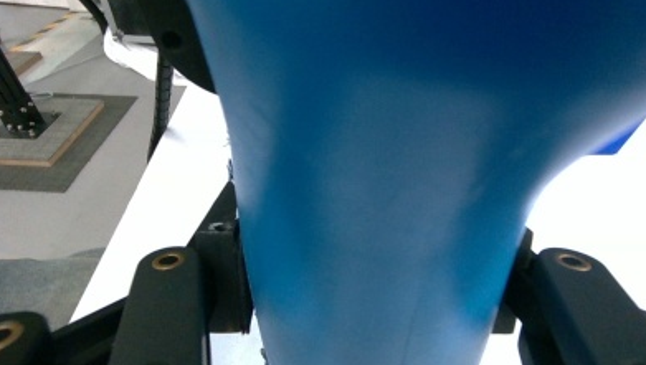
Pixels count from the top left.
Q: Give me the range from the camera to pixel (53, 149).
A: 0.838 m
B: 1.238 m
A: B
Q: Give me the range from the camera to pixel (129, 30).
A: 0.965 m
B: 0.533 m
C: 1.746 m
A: C
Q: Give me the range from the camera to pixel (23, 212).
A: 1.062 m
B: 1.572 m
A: A
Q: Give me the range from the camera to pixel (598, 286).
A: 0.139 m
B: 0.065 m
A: B
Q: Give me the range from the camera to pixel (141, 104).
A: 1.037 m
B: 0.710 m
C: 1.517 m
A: C
